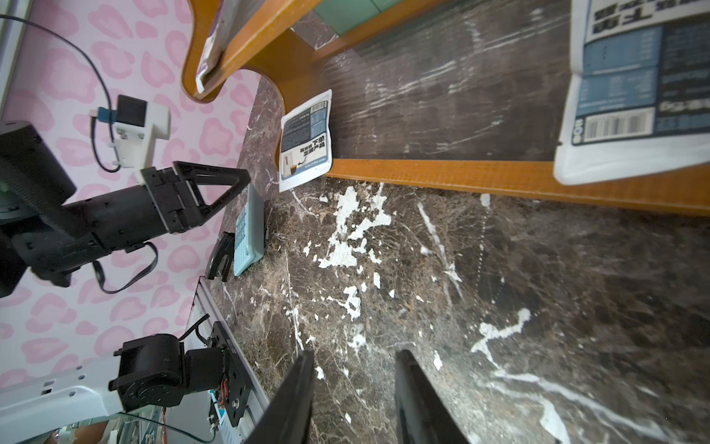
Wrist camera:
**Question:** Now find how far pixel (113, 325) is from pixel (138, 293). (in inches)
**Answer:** ~3.2 inches

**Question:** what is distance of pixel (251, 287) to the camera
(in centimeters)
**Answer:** ~45.1 centimeters

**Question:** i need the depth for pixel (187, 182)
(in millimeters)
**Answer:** ~260 millimeters

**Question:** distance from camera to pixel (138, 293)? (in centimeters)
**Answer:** ~61.2 centimeters

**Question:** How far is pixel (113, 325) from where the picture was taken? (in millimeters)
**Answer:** ~593 millimeters

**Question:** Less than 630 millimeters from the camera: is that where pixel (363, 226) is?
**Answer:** yes

